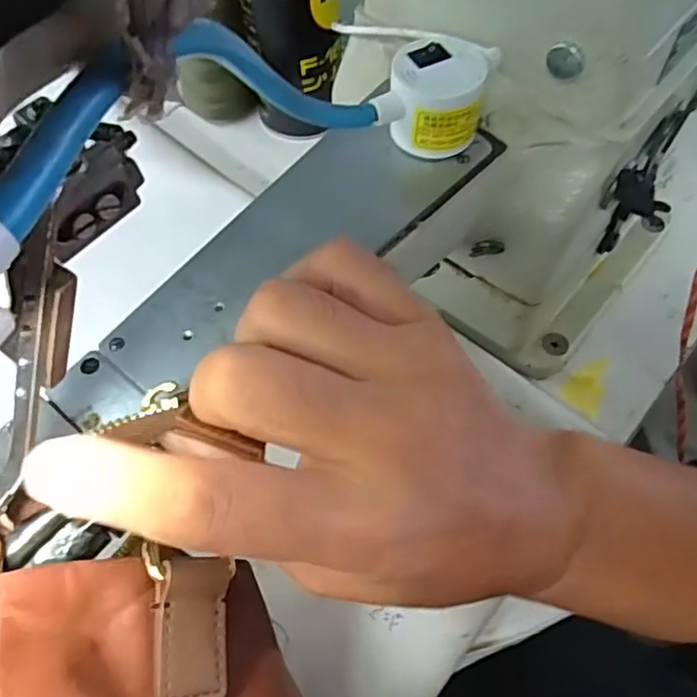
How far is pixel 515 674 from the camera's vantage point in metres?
0.439

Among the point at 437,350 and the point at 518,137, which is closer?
the point at 437,350

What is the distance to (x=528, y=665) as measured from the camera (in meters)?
0.438

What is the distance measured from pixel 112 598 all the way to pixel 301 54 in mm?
366

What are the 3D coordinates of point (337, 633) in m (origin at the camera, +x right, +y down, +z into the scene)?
(-0.005, 0.131, 0.292)

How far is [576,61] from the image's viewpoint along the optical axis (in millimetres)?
249

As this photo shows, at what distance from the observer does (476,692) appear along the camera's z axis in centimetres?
44.7

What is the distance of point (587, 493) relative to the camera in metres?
0.202

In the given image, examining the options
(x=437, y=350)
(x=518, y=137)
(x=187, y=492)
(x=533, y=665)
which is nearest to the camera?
(x=187, y=492)

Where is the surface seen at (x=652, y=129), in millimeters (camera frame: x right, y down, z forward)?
(138, -99, 288)

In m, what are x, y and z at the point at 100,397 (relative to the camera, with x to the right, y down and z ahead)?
(-0.081, 0.016, 0.209)

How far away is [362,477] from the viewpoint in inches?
6.00

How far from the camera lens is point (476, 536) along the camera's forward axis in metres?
0.173

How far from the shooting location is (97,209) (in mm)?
174

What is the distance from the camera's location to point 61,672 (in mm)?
155

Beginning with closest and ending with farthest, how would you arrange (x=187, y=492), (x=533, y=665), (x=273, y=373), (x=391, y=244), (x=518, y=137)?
(x=187, y=492) → (x=273, y=373) → (x=391, y=244) → (x=518, y=137) → (x=533, y=665)

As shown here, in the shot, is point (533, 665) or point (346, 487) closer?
point (346, 487)

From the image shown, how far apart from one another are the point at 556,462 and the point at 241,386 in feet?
0.373

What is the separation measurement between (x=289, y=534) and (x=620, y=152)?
21.3 centimetres

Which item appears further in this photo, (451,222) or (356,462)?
(451,222)

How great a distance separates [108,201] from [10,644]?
0.115 meters

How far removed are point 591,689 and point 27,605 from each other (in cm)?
38.9
